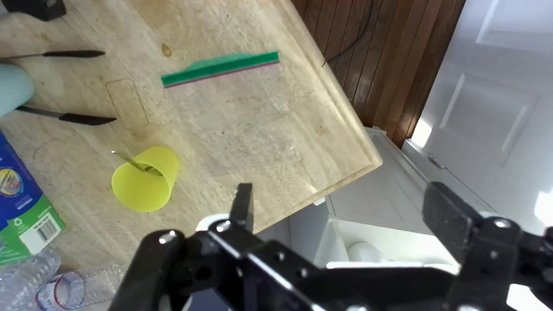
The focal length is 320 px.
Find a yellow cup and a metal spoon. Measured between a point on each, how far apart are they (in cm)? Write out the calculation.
Yellow cup: pixel (147, 185), depth ≈ 46.2 cm
Metal spoon: pixel (134, 162), depth ≈ 40.1 cm
Offset across the image ≈ 3.6 cm
Depth offset = 46.2 - 40.1 = 6.1 cm
Distance = sqrt(offset across the image^2 + depth offset^2) = sqrt(3.6^2 + 6.1^2) = 7.1 cm
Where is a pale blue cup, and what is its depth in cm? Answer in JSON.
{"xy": [13, 88], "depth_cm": 40.1}
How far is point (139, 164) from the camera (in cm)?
41.7
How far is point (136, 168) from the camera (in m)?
0.437
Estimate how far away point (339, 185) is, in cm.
52.0
